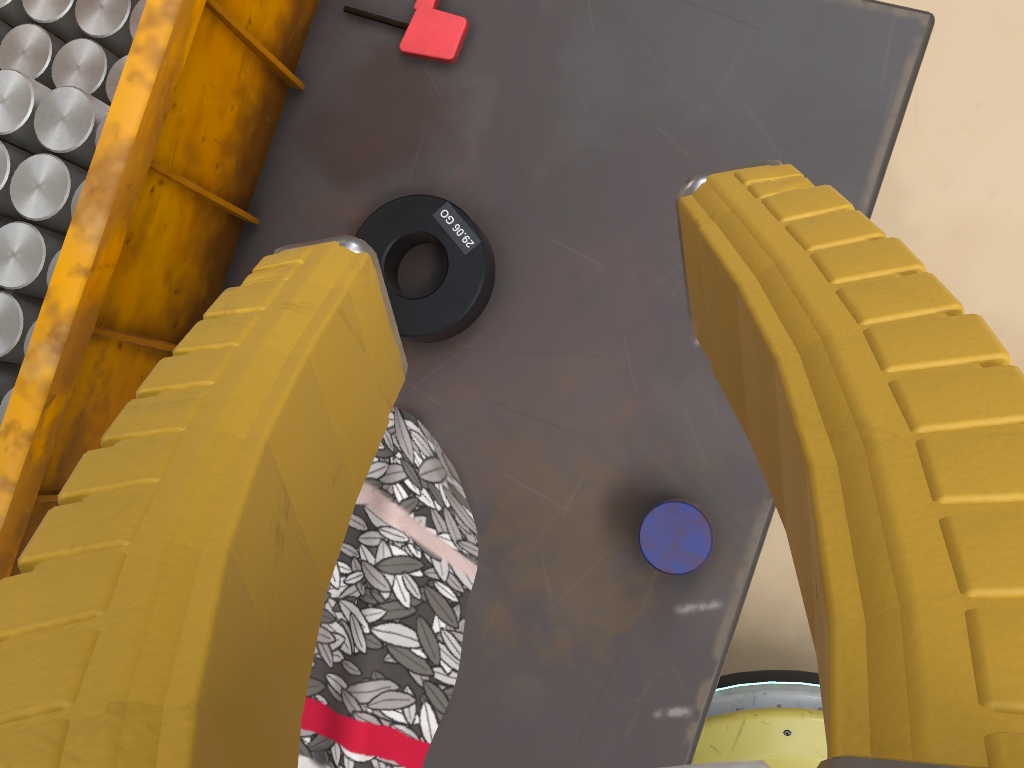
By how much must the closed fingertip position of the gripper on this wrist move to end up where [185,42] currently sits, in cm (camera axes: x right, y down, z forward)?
(-12.5, -11.0, 19.4)

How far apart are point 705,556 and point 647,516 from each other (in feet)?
0.09

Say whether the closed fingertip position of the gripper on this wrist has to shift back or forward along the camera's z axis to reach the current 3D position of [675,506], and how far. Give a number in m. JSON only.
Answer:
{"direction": "forward", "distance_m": 0.214}

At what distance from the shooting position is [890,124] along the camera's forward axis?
41.1 cm

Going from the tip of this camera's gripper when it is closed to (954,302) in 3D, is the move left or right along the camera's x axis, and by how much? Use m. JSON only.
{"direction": "right", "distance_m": 0.044}

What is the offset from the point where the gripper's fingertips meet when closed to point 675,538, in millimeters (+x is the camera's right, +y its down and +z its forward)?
(60, 76, 212)

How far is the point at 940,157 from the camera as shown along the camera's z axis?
1057mm

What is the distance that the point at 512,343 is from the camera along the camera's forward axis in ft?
1.43

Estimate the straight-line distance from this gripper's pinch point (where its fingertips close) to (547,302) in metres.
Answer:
0.27

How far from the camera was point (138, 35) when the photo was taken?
0.35 metres

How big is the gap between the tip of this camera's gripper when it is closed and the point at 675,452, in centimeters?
26.2

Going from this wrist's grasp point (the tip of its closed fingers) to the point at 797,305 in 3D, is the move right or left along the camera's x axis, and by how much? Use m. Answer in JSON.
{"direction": "right", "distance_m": 0.030}

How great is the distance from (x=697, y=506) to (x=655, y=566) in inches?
1.23

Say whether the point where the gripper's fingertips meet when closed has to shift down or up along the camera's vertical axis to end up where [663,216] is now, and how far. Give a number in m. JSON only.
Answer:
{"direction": "up", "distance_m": 0.057}

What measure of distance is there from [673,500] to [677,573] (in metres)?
0.03

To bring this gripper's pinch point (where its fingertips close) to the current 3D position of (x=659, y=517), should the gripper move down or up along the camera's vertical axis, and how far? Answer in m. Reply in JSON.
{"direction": "down", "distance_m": 0.068}

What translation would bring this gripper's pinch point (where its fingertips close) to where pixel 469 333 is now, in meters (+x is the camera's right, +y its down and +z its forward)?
(-0.023, -0.007, 0.274)

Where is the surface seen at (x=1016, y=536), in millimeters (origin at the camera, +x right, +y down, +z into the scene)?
(39, 12, 75)

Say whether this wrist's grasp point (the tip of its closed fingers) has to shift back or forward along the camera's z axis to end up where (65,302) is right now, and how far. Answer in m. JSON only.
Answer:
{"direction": "forward", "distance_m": 0.181}

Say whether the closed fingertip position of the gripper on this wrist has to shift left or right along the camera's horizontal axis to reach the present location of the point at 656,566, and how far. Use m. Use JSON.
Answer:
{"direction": "right", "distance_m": 0.052}
